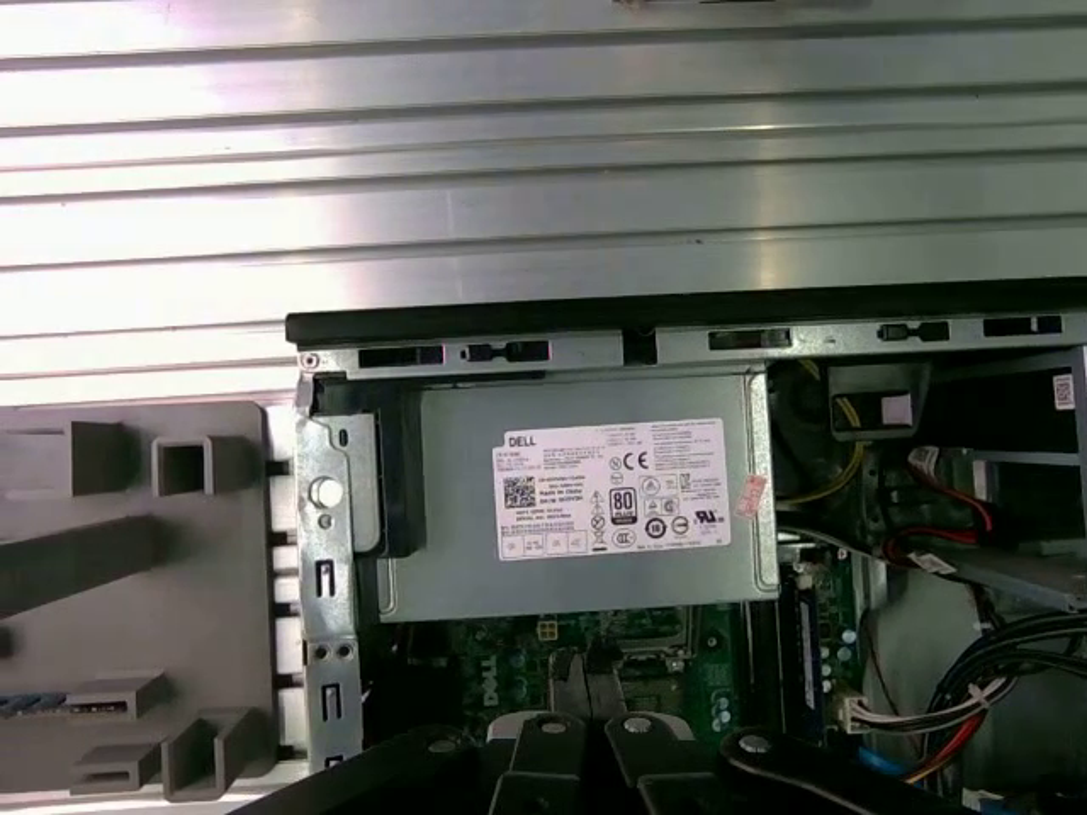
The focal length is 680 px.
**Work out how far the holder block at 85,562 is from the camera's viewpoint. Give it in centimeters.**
31.6

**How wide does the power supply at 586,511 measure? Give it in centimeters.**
7.8

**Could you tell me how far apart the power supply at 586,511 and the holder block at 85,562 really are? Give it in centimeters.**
25.2

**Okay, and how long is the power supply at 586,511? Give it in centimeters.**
11.4

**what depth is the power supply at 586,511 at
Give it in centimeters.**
22.4

